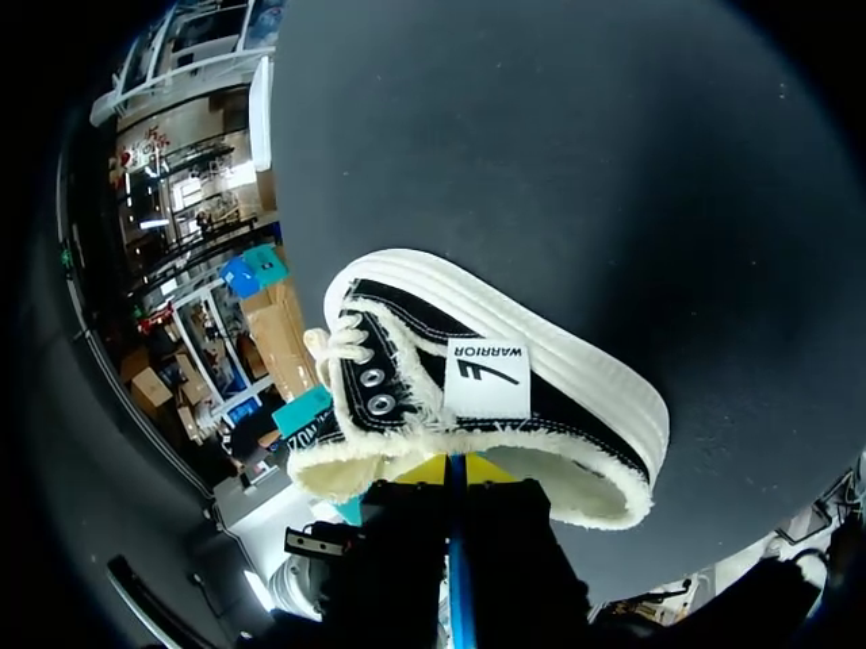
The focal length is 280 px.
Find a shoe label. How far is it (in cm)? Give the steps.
Position in the image: (485, 377)
Edges: (445, 378), (529, 378)
Size in the image = 529 - 445 = 84 px
True size ≈ 3.4 cm
Distance from the camera = focal length · true size / size in the image = 280 · 3.4 / 84 = 11.3 cm
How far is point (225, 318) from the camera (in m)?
2.007
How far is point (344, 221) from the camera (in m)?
0.233
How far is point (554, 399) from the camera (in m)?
0.109
